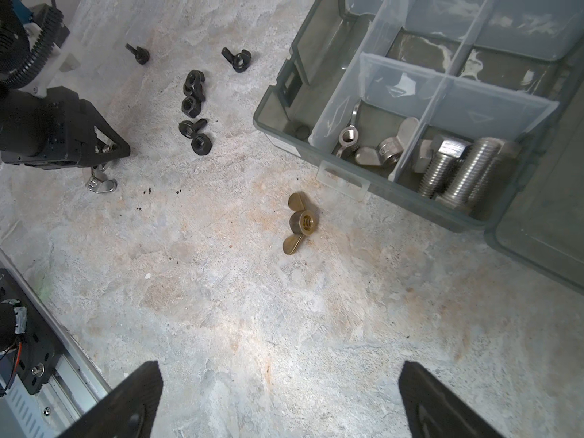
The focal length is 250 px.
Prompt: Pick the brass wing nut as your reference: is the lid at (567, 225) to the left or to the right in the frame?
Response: right

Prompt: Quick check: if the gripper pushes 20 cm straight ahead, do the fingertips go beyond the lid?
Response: yep

